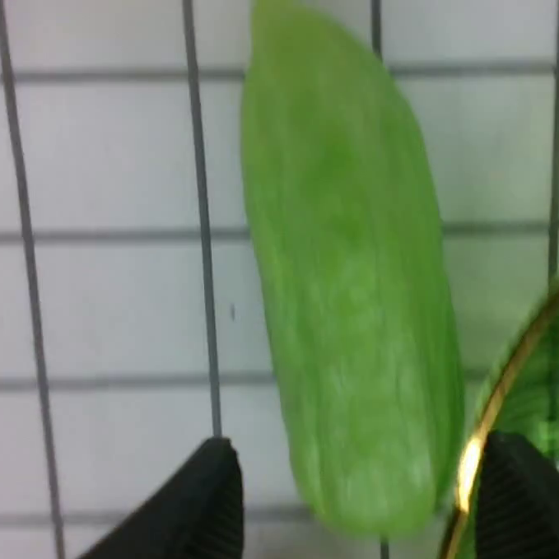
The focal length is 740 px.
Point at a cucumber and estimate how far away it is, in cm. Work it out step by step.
Position in the image: (343, 219)
Endpoints: (261, 279), (442, 248)
Apparent size = √((442 − 261)² + (279 − 248)²) = 184 px
Actual size ≈ 4.3 cm
Distance = focal length × actual size ÷ apparent size = 740 × 4.3 ÷ 184 = 17.3 cm
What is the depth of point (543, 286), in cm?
20.6
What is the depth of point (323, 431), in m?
0.17
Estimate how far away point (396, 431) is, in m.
0.17
